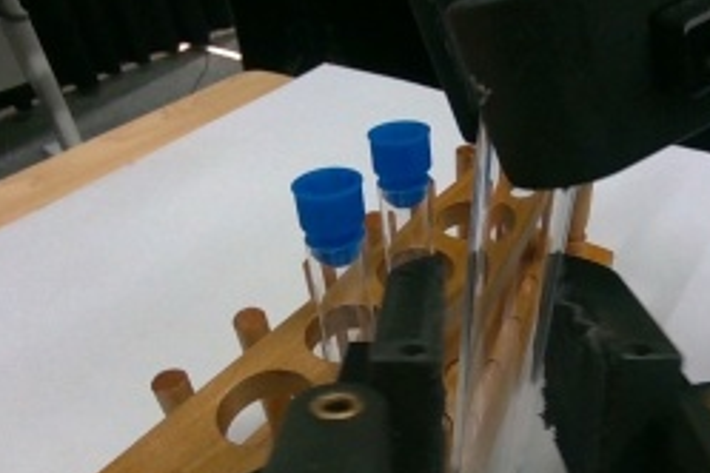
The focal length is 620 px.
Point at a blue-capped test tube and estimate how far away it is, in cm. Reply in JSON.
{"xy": [326, 189], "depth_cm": 14.4}
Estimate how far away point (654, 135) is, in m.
0.07
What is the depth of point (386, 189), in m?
0.17
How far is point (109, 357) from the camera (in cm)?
27.5
